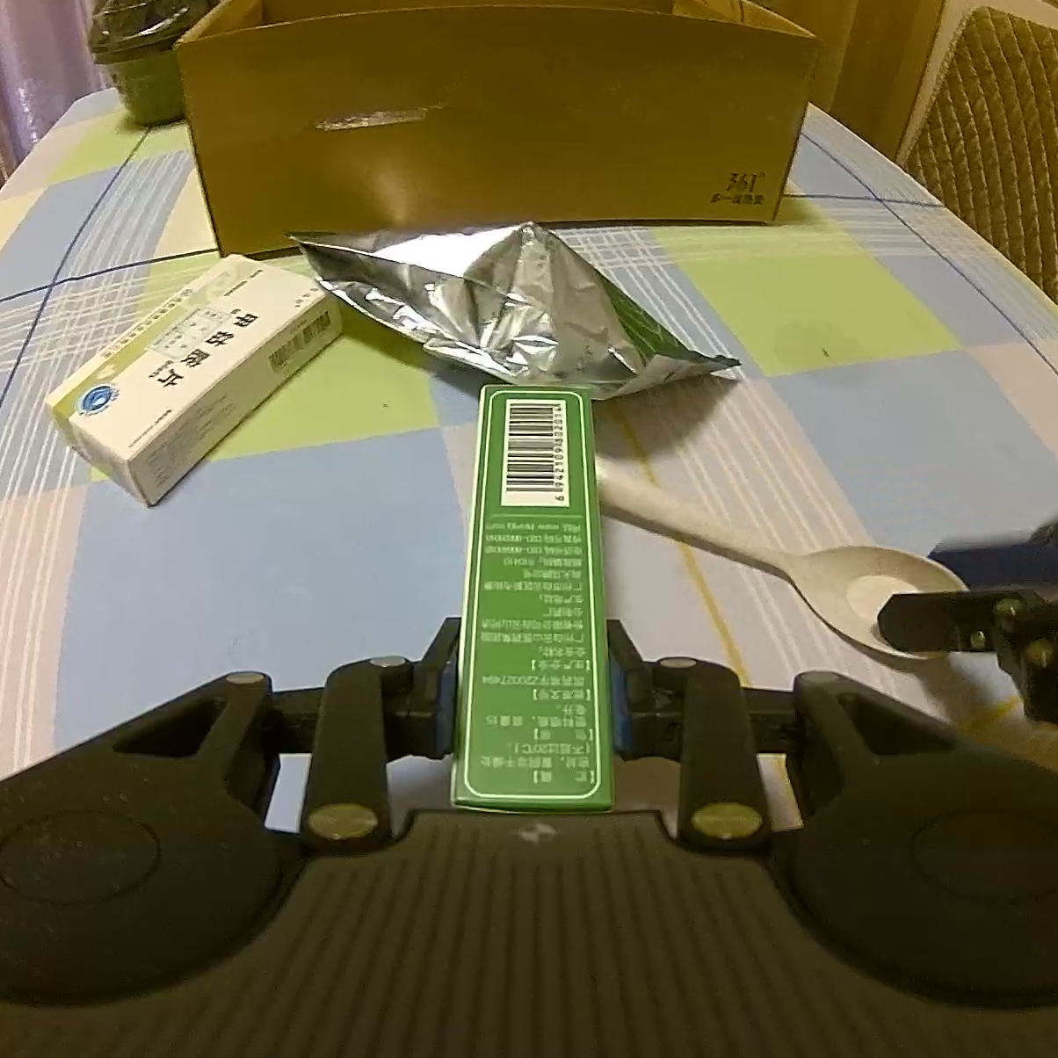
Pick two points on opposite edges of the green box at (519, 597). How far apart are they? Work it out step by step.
True size ≈ 2.9 cm
Edges: (465, 597), (605, 599)
Size in the image = √((605 − 465)² + (599 − 597)²) = 140 px
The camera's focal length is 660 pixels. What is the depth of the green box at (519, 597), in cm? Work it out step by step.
Distance = focal length × true size / size in the image = 660 × 2.9 / 140 = 13.7 cm
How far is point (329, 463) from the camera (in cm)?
23.7
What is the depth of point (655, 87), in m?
0.296
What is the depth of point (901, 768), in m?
0.062
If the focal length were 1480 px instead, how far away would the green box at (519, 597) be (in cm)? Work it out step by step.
Distance = focal length × true size / size in the image = 1480 × 2.9 / 140 = 30.7 cm
